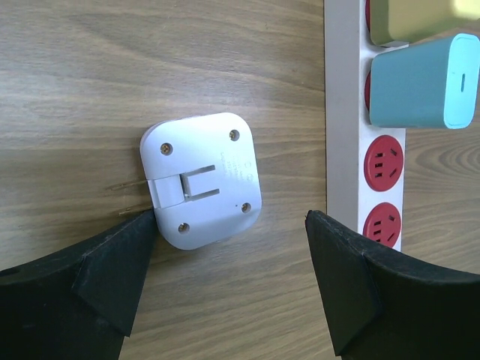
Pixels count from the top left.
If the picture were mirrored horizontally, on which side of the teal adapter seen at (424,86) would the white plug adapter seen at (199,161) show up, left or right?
right

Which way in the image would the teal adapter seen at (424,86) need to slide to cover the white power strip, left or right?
left

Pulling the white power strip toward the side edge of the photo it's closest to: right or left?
right

